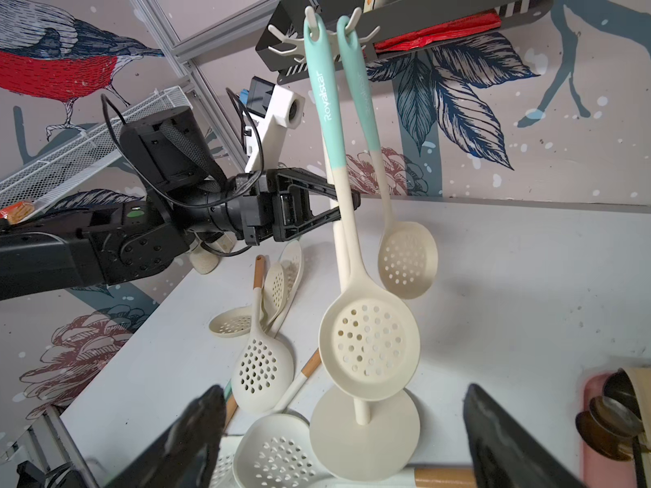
Operator: hey which is further back, the surface at (42,282) or the surface at (504,284)
Format: JSON
Robot: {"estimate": "surface at (504,284)"}
Operator: What's the distance from my viewpoint to the surface at (251,43)? (Unit: cm) Format: JSON
Robot: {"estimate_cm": 63.9}
Operator: Is the surface at (313,60) nearer the camera than the surface at (258,416) is? Format: JSON
Robot: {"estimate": true}
